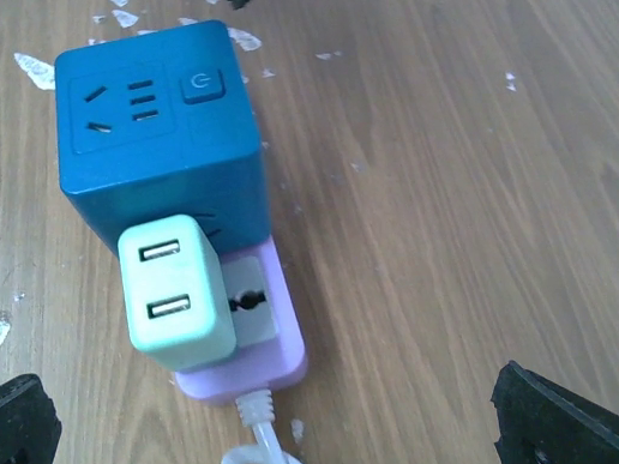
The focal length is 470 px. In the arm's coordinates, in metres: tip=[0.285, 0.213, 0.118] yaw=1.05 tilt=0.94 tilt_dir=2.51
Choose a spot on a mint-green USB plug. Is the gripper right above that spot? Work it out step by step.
Mint-green USB plug: at (179, 312)
Where the gripper would land: (237, 440)
Gap right in the image ≈ -0.022 m
Gap up in the image ≈ 0.029 m
Image right, in the arm's axes = (cos(yaw), sin(yaw)) = (cos(1.05), sin(1.05)) = (0.498, 0.867)
Image up, in the arm's axes = (-sin(yaw), cos(yaw)) = (-0.867, 0.498)
Move = gap right · image right + gap up · image up = -0.022 · (0.498, 0.867) + 0.029 · (-0.867, 0.498) = (-0.036, -0.005) m
New position = tip + move = (0.285, 0.213) + (-0.036, -0.005) = (0.249, 0.208) m
Distance to move = √((-0.036)² + (-0.005)²) = 0.036 m
Lined up (within 0.02 m)? 0.036 ≥ 0.02, so no
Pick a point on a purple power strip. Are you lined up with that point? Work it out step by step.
Purple power strip: at (272, 363)
Where the gripper would land: (237, 440)
Gap right in the image ≈ 0.010 m
Gap up in the image ≈ 0.023 m
Image right, in the arm's axes = (cos(yaw), sin(yaw)) = (cos(1.05), sin(1.05)) = (0.498, 0.867)
Image up, in the arm's axes = (-sin(yaw), cos(yaw)) = (-0.867, 0.498)
Move = gap right · image right + gap up · image up = 0.010 · (0.498, 0.867) + 0.023 · (-0.867, 0.498) = (-0.015, 0.020) m
New position = tip + move = (0.285, 0.213) + (-0.015, 0.020) = (0.270, 0.233) m
Distance to move = √((-0.015)² + 0.020²) = 0.025 m
Lined up (within 0.02 m)? 0.025 ≥ 0.02, so no
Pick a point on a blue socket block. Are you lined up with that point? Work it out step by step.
Blue socket block: at (160, 138)
Where the gripper would land: (237, 440)
Gap right in the image ≈ -0.031 m
Gap up in the image ≈ 0.074 m
Image right, in the arm's axes = (cos(yaw), sin(yaw)) = (cos(1.05), sin(1.05)) = (0.498, 0.867)
Image up, in the arm's axes = (-sin(yaw), cos(yaw)) = (-0.867, 0.498)
Move = gap right · image right + gap up · image up = -0.031 · (0.498, 0.867) + 0.074 · (-0.867, 0.498) = (-0.080, 0.010) m
New position = tip + move = (0.285, 0.213) + (-0.080, 0.010) = (0.205, 0.223) m
Distance to move = √((-0.080)² + 0.010²) = 0.081 m
Lined up (within 0.02 m)? 0.081 ≥ 0.02, so no
